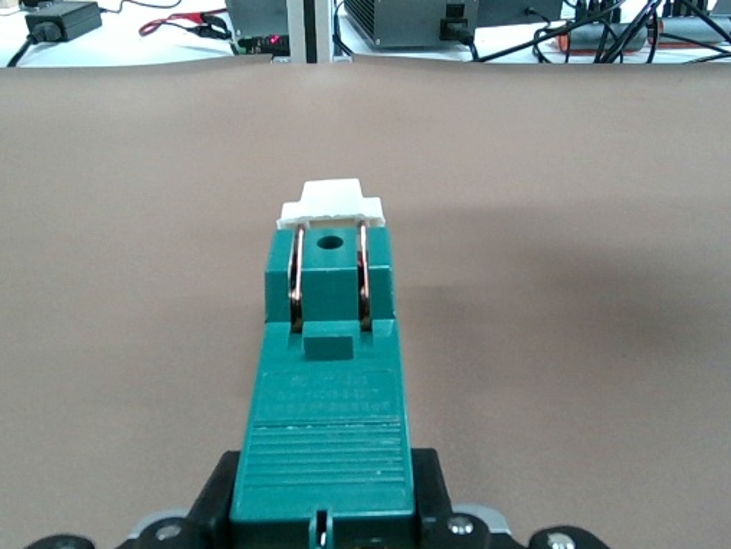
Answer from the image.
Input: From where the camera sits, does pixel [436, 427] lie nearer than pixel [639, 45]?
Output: Yes
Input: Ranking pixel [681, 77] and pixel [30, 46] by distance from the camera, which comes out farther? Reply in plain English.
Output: That would be pixel [30, 46].
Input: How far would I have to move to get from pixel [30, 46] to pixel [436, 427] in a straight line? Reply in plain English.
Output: Around 66.8 centimetres, point to point.
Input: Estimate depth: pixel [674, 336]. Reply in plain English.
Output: Depth: 21.7 centimetres.
